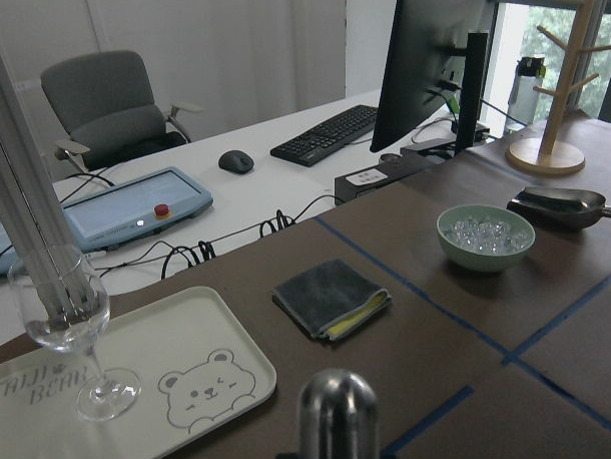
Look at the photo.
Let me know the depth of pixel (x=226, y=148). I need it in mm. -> 1046 millimeters
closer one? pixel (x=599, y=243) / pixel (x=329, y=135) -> pixel (x=599, y=243)
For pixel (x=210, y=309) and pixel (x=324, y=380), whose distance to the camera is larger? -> pixel (x=210, y=309)
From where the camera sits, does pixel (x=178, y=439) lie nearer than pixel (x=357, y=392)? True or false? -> false
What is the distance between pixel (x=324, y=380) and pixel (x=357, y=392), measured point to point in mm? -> 11 millimeters
